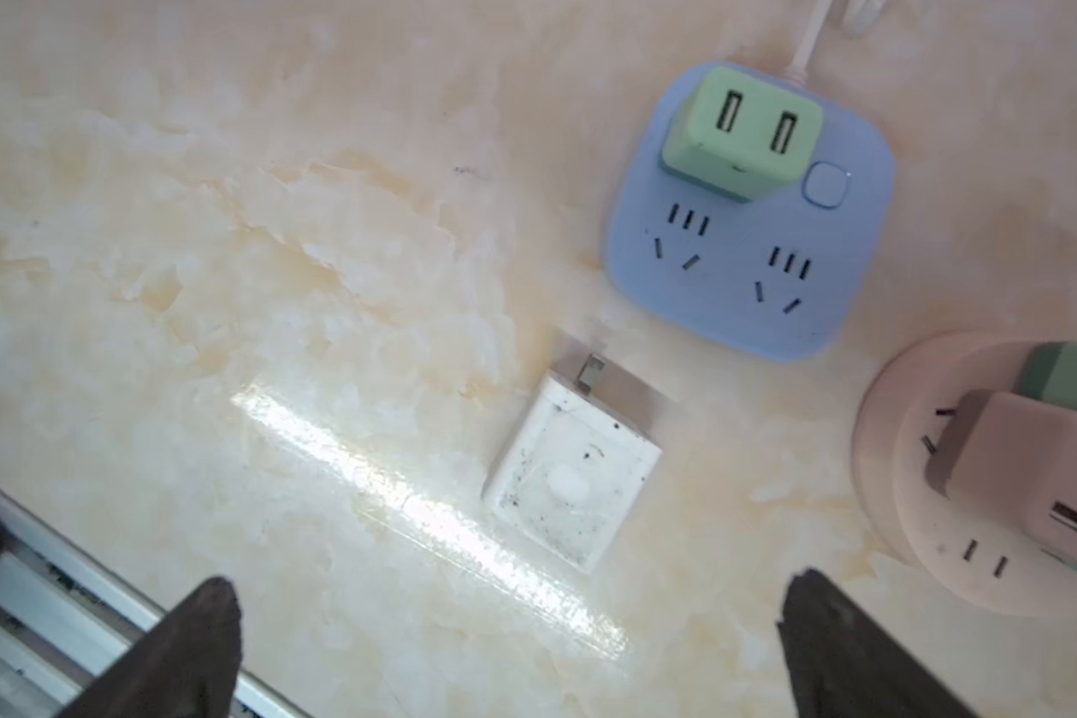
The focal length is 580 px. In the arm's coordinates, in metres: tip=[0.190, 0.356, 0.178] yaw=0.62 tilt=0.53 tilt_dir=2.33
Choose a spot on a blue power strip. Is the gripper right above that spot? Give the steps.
Blue power strip: pixel (759, 274)
Where the gripper would land: (530, 438)
Gap right in the image ≈ 0.089 m
Gap up in the image ≈ 0.062 m
Image right, in the arm's axes = (cos(yaw), sin(yaw)) = (cos(0.62), sin(0.62)) = (0.814, 0.581)
Image up, in the arm's axes = (-sin(yaw), cos(yaw)) = (-0.581, 0.814)
Move = gap right × image right + gap up × image up = 0.089 × (0.814, 0.581) + 0.062 × (-0.581, 0.814) = (0.036, 0.102) m
Target = tip + move = (0.190, 0.356) + (0.036, 0.102) = (0.226, 0.458) m
Distance to move = √(0.036² + 0.102²) = 0.108 m
Lined up (within 0.02 m)? 0.108 ≥ 0.02, so no
